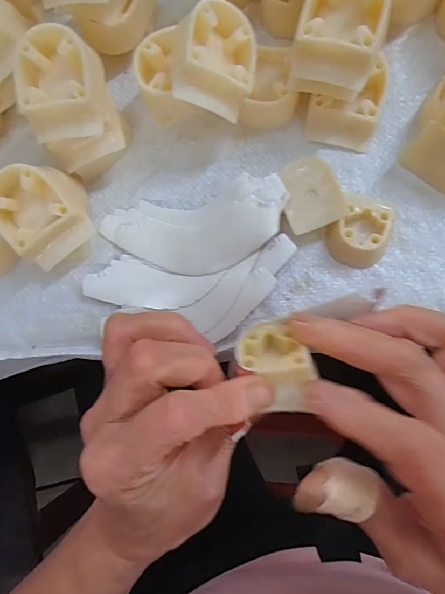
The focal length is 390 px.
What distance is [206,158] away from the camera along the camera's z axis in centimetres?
27.8

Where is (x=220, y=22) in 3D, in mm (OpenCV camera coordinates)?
(-2, -167, 237)

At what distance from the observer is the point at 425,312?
16.3cm

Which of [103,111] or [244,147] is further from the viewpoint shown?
[244,147]

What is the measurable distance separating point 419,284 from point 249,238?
112mm

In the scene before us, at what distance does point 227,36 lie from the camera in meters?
0.24

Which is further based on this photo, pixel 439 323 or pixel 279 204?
pixel 279 204

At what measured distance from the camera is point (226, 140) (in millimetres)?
275

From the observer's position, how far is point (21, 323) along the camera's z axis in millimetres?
274

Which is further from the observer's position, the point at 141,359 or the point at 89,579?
the point at 89,579

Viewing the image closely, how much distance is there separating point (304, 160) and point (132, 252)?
0.421 feet

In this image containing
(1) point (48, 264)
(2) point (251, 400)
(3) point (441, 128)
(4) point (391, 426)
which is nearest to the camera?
(4) point (391, 426)

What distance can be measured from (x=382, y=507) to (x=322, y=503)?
0.03 m

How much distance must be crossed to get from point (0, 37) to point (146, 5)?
0.10 metres

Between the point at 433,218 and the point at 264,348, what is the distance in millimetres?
156

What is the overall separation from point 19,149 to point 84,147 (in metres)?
0.09

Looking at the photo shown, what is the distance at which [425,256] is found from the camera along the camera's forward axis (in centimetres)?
25.1

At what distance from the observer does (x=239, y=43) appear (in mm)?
241

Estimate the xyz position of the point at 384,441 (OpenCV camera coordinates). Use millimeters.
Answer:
(54, 48, 133)

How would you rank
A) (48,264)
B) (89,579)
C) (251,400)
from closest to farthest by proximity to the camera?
(251,400) < (89,579) < (48,264)

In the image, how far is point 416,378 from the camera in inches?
5.91

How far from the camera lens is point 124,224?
27.3cm

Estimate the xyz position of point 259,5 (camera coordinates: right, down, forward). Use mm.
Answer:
(27, -210, 279)
